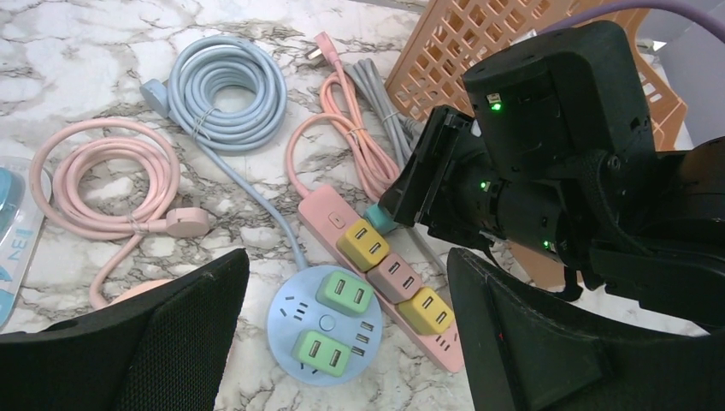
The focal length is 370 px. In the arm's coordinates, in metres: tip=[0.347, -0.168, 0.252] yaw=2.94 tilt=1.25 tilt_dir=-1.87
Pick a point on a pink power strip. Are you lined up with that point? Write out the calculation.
Pink power strip: at (328, 214)
Where the gripper would land if it went straight down: (291, 308)
Error right in the image ≈ 0.031 m
Error up in the image ≈ 0.092 m
Image right, in the arm's axes = (cos(yaw), sin(yaw)) = (cos(2.94), sin(2.94)) = (-0.980, 0.200)
Image up, in the arm's axes = (-sin(yaw), cos(yaw)) = (-0.200, -0.980)
Move = error right · image right + error up · image up = 0.031 · (-0.980, 0.200) + 0.092 · (-0.200, -0.980) = (-0.049, -0.084) m
New position = tip + move = (0.347, -0.168) + (-0.049, -0.084) = (0.298, -0.252) m
Distance to move = √((-0.049)² + (-0.084)²) = 0.097 m
Lined up (within 0.02 m)? 0.097 ≥ 0.02, so no
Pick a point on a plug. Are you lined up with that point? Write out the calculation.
Plug: at (427, 312)
Where the gripper would land if it went straight down: (291, 308)
Error right in the image ≈ 0.112 m
Error up in the image ≈ -0.006 m
Image right, in the arm's axes = (cos(yaw), sin(yaw)) = (cos(2.94), sin(2.94)) = (-0.980, 0.200)
Image up, in the arm's axes = (-sin(yaw), cos(yaw)) = (-0.200, -0.980)
Move = error right · image right + error up · image up = 0.112 · (-0.980, 0.200) + (-0.006) · (-0.200, -0.980) = (-0.109, 0.028) m
New position = tip + move = (0.347, -0.168) + (-0.109, 0.028) = (0.238, -0.140) m
Distance to move = √((-0.109)² + 0.028²) = 0.113 m
Lined up (within 0.02 m)? 0.113 ≥ 0.02, so no
